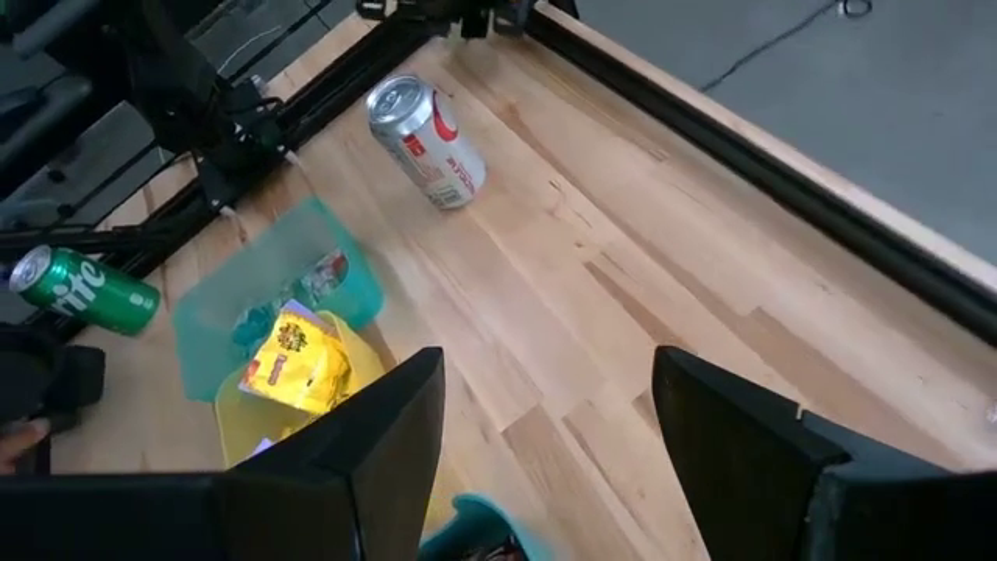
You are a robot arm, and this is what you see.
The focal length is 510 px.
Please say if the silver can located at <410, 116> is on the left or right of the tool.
Confirmed: left.
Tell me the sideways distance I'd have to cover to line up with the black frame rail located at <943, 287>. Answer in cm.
I'd say 25.9 cm right.
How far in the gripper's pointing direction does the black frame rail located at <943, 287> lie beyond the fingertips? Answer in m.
Looks like 0.193 m.
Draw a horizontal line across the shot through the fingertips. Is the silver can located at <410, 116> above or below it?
In the shot, the silver can located at <410, 116> is above the fingertips.
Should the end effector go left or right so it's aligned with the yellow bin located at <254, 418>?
Left, no doubt.
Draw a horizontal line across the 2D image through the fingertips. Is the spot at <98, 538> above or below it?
In the 2D image, the spot at <98, 538> is below the fingertips.
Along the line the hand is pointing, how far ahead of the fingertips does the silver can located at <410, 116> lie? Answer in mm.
Approx. 330 mm.
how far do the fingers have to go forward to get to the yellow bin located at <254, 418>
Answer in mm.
264 mm ahead.
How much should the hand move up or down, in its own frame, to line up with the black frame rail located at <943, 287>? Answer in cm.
Go 5.7 cm down.
